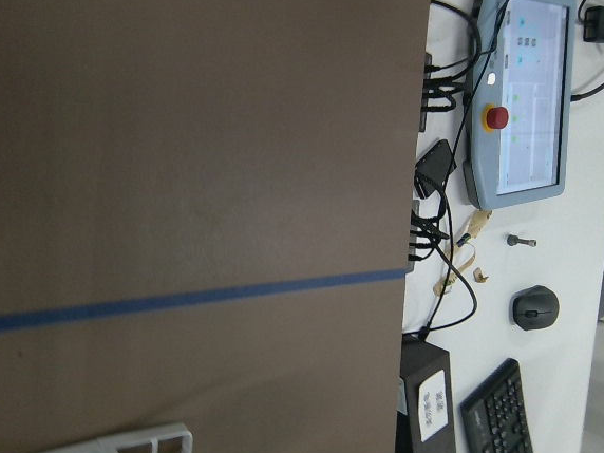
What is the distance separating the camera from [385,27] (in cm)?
42.8

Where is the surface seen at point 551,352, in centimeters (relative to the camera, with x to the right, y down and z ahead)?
(46.3, 23.3, 91.1)

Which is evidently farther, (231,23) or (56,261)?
(231,23)

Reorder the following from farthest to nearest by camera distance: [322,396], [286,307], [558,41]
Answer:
[558,41] > [322,396] > [286,307]

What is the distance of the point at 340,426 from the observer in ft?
1.538

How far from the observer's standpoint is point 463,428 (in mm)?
769

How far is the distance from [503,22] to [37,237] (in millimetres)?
613

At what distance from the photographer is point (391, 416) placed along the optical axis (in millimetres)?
511

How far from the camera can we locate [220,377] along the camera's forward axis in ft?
1.256

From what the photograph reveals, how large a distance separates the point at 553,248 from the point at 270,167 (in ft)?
2.209

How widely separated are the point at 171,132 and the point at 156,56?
0.049 m

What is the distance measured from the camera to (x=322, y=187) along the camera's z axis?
0.415m

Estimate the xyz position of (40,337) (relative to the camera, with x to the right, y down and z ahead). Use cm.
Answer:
(-16.4, 7.0, 30.2)

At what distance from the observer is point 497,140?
666mm

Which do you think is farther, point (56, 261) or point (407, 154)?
point (407, 154)

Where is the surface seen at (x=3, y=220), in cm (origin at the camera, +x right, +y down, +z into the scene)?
(-17.4, -0.4, 28.1)

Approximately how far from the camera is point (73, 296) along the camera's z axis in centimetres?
31.0

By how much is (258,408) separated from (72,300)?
182 millimetres

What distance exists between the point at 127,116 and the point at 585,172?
844 mm

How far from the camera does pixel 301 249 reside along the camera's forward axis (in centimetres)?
41.2

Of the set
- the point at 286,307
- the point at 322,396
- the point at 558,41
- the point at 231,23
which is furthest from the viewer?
the point at 558,41

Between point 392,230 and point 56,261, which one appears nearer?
point 56,261

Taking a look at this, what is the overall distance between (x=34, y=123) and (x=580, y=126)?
2.813ft
